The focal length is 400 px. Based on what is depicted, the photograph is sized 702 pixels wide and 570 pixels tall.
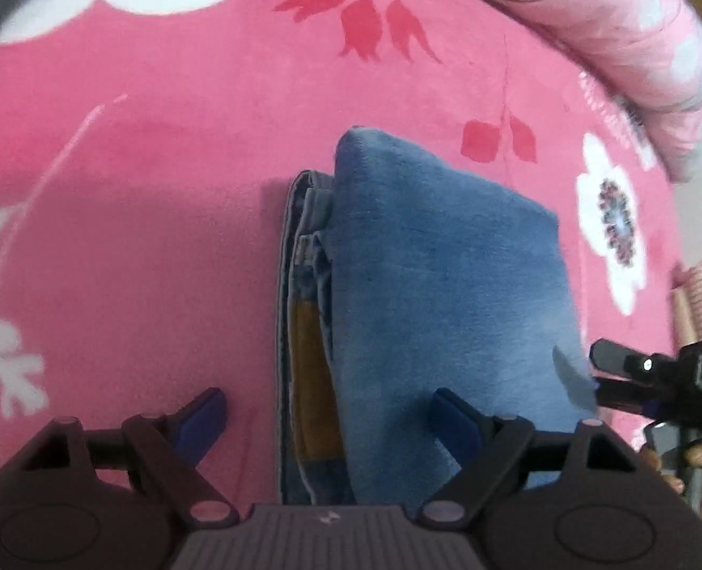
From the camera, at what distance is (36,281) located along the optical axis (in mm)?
119

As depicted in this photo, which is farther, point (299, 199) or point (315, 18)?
point (315, 18)

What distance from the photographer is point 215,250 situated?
16.3 centimetres

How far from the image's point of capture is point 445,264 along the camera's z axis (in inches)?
6.58

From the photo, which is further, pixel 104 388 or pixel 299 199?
pixel 299 199

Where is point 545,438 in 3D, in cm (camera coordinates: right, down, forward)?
(4.9, 3.7, 8.5)

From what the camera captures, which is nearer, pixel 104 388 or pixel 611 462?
pixel 611 462

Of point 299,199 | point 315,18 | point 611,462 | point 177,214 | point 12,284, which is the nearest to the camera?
point 611,462

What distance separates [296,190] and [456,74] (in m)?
0.201

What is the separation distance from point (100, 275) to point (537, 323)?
22.5 cm

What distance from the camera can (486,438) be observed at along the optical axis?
0.095 metres

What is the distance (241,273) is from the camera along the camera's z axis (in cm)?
16.7

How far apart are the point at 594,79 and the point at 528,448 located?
683 millimetres

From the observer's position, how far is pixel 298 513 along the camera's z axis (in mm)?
58

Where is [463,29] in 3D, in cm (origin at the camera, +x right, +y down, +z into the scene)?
(11.0, -24.7, 31.6)

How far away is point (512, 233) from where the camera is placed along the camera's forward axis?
209 millimetres

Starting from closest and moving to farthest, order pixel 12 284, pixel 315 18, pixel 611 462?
pixel 611 462
pixel 12 284
pixel 315 18

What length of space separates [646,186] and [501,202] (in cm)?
62.2

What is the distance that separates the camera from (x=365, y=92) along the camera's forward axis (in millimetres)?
232

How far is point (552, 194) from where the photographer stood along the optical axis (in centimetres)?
33.1

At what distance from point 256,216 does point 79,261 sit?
3.20 inches

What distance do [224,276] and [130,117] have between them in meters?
0.090

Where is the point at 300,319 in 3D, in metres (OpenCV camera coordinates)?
(-0.021, 0.014, 0.164)
